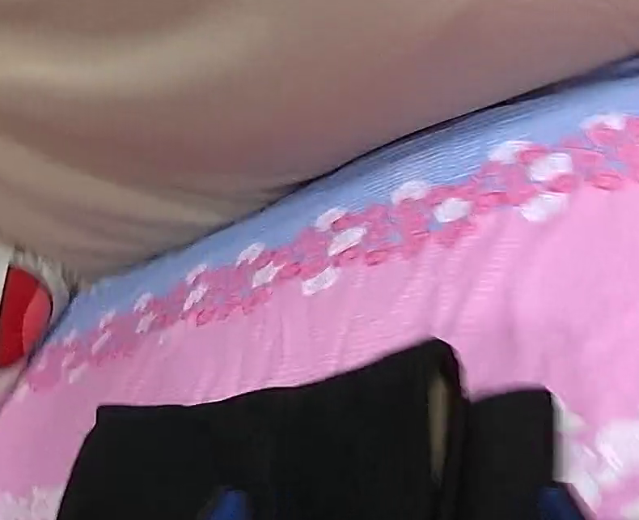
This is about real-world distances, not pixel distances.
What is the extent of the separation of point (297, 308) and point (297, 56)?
226mm

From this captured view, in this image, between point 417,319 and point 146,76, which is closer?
point 417,319

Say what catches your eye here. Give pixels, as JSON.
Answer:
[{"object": "pants", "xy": [325, 511]}]

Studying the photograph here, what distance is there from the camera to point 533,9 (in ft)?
1.22

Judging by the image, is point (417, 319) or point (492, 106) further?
point (492, 106)

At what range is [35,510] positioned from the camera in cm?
40.5

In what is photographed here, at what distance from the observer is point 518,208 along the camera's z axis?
14.25 inches

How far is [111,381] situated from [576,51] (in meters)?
0.59

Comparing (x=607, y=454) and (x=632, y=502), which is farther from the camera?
(x=607, y=454)

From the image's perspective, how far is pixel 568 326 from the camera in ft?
0.81

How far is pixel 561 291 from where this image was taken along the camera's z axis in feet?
0.89

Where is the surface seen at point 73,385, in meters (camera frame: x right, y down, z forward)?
(-0.325, 0.144, 0.585)

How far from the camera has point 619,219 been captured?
0.29 m

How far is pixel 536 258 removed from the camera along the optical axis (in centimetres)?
30.7

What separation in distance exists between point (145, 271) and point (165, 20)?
0.43 meters

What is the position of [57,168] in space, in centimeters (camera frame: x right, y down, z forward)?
(-35.9, -14.1, 61.7)

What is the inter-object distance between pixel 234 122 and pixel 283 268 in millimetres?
161

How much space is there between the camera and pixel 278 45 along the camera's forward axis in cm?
42.3
